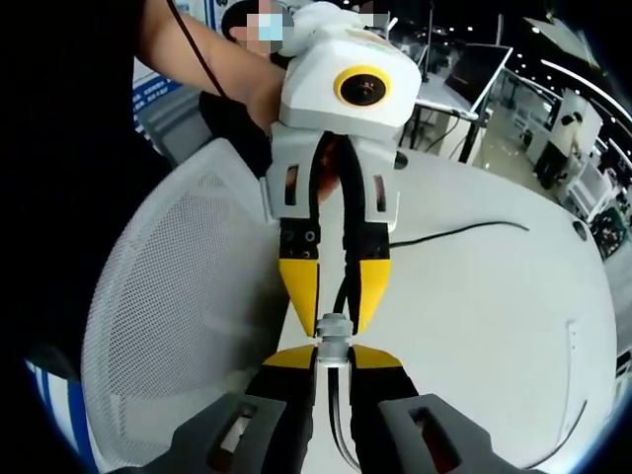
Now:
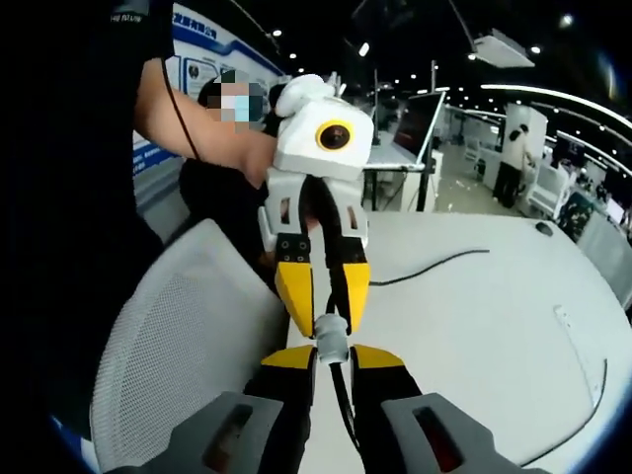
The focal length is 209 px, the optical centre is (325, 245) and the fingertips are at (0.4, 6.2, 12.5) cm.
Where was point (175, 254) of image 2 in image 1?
[177, 180]
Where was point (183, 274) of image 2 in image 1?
[186, 202]
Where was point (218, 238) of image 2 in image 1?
[230, 161]
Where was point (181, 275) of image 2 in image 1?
[183, 203]
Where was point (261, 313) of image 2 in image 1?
[272, 250]
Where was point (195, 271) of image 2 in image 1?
[200, 197]
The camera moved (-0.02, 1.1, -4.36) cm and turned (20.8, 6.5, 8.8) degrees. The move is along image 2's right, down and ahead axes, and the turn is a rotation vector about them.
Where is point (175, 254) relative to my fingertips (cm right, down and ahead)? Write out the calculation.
Same point in image 1: (177, 180)
Lens distortion: noticeable, but triangulation still works here
With the camera's turn undone = (177, 180) rotated by (-20.8, -6.5, -8.8) degrees = (140, 282)
Shift in x = 140 - 175 = -35 px
Pixels from centre = 140 - 325 = -185 px
Depth = (focal length * move right - pixels from centre * move ahead) / shift = (209 * (-0.02) - (-185) * (-4.36)) / (-35) = (-4.18 - 806.6) / (-35) = -810.78 / (-35) = 23.2 cm
Right of the camera ~ -20.5 cm
Down from the camera ~ 1.2 cm
From the fingertips = (right, down, depth) - fingertips = (-20.5, 1.2, 23.2) - (0.4, 6.2, 12.5) = (-20.9, -5.0, 10.7) cm
Between the fingers? no
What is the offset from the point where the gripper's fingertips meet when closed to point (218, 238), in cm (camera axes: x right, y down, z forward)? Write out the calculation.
Same point in image 1: (230, 161)
Lens distortion: too large to triangulate
Depth ~ 30.4 cm
Right of the camera ~ -17.1 cm
Down from the camera ~ -1.1 cm
From the fingertips = (right, down, depth) - fingertips = (-17.1, -1.1, 30.4) - (0.4, 6.2, 12.5) = (-17.5, -7.3, 17.9) cm
Between the fingers? no
